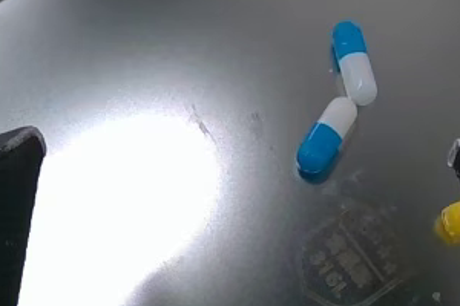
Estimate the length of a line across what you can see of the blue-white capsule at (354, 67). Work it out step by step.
Actual span ≈ 2.3 cm
Endpoints: (342, 22), (364, 104)
Span in the image = √((364 − 342)² + (104 − 22)²) = 85 px
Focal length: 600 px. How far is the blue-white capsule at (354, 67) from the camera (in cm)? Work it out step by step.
Depth = focal length × actual span / span in the image = 600 × 2.3 / 85 = 16.2 cm
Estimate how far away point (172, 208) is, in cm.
14.6
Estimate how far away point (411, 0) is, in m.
0.168
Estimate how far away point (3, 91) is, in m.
0.167
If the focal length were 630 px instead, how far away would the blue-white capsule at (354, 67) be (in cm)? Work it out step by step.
Depth = focal length × actual span / span in the image = 630 × 2.3 / 85 = 17.0 cm
